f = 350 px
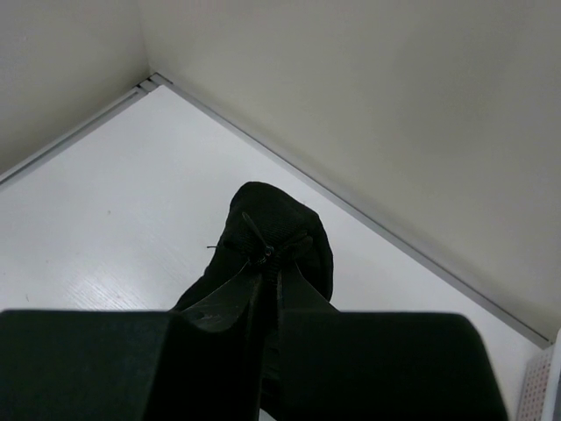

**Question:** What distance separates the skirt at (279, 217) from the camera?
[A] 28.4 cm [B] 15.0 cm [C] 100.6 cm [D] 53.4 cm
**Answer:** B

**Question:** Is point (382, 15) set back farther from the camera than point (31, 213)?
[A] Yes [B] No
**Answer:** B

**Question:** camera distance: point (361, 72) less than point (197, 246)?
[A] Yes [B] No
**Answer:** A

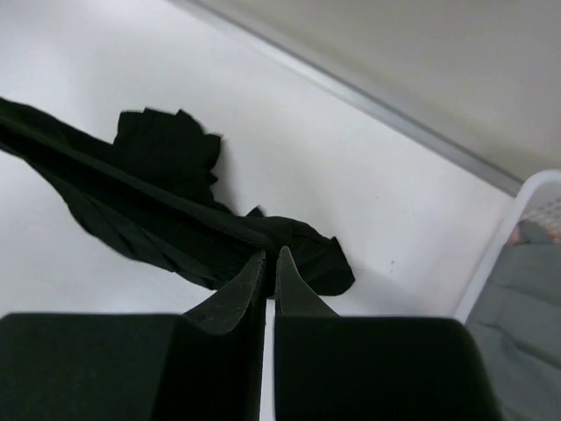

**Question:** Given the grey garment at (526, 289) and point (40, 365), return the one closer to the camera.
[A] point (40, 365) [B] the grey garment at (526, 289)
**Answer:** A

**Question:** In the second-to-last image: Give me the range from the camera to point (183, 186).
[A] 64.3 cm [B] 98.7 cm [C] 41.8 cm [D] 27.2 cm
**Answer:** A

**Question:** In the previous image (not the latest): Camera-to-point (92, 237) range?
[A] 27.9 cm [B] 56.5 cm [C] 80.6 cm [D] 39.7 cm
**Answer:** B

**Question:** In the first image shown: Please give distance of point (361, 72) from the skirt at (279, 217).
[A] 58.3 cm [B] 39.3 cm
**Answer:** B

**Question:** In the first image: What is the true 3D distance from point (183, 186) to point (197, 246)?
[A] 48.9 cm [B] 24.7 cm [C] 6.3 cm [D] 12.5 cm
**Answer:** D

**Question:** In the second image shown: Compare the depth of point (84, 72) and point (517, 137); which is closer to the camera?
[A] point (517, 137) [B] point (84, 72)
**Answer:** A

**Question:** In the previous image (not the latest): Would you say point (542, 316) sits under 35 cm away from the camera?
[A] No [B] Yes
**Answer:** A

